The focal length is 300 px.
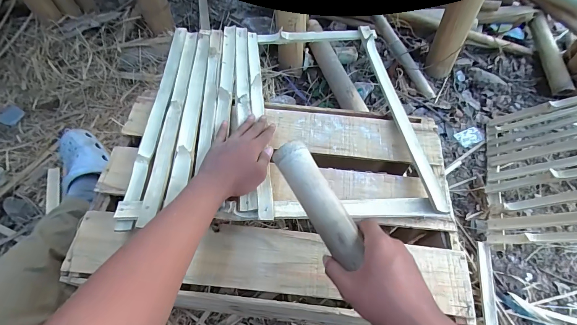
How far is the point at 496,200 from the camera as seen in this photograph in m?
0.836

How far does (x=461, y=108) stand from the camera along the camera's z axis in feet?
3.417

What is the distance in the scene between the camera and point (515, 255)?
79.0 centimetres

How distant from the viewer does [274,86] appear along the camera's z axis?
1.067m

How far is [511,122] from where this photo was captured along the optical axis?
3.271ft

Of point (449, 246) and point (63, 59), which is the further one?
point (63, 59)

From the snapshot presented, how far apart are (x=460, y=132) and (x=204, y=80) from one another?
85.3cm

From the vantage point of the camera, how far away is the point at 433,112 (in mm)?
1038

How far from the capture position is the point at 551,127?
915 mm

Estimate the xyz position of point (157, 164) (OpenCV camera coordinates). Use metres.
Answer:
(-0.214, 0.003, 0.484)

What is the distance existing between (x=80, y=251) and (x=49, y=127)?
68.9 centimetres

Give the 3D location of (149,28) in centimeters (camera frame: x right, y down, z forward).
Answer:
(-54.2, -52.1, 115.5)

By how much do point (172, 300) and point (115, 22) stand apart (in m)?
1.130

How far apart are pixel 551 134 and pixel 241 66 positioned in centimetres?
90.9

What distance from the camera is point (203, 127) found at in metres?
0.534

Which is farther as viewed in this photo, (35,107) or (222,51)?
(35,107)

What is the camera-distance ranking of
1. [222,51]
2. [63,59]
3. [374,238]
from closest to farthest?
1. [374,238]
2. [222,51]
3. [63,59]

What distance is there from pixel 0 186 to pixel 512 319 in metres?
1.398

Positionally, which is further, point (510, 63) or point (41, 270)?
point (510, 63)

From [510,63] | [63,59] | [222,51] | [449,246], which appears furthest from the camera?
[510,63]

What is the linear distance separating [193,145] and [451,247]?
452mm

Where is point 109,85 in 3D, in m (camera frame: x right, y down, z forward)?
(-0.620, -0.266, 1.030)

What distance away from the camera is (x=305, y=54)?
1092 millimetres
